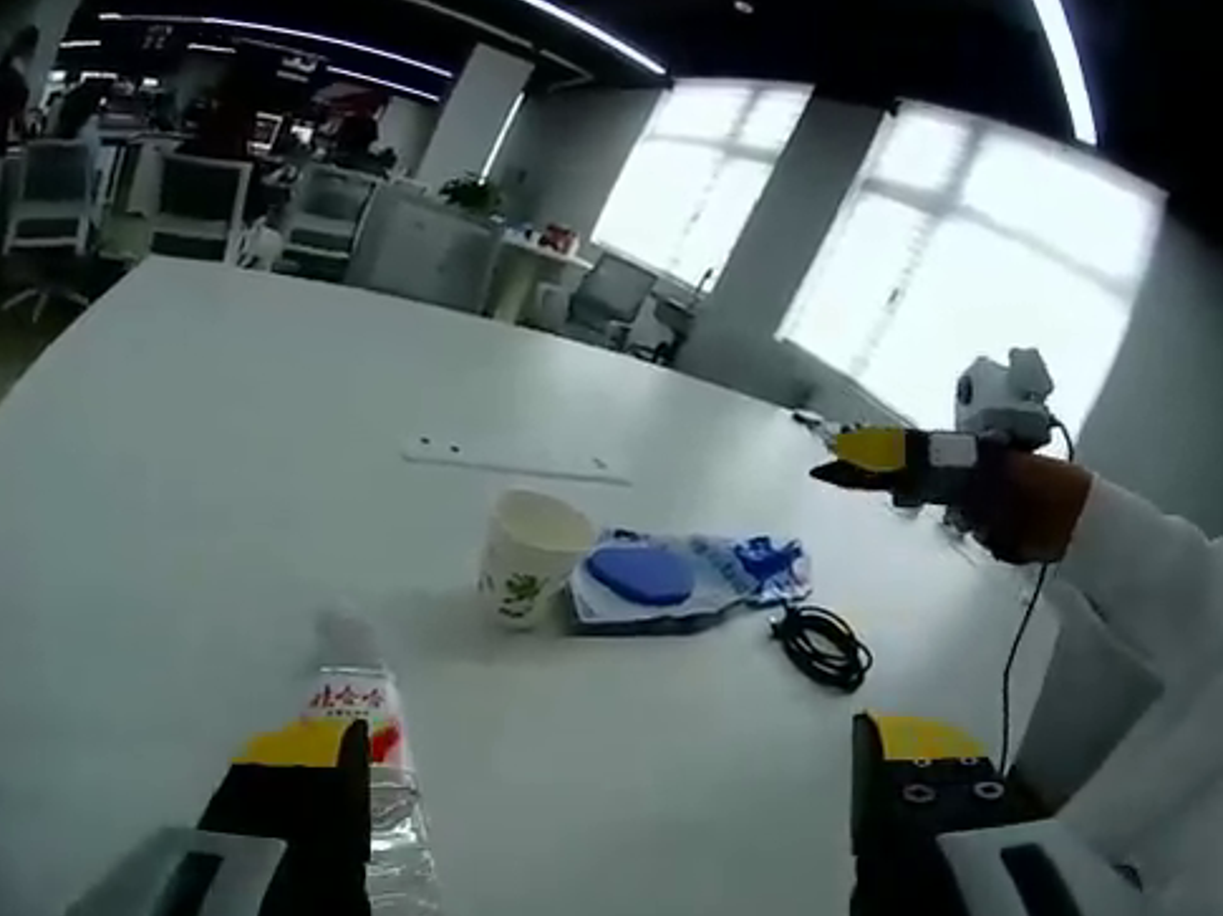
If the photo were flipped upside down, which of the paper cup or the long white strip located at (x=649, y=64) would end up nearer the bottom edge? The long white strip
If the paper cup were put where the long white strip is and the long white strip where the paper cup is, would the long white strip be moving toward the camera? Yes
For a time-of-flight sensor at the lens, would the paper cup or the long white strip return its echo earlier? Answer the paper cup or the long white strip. The paper cup
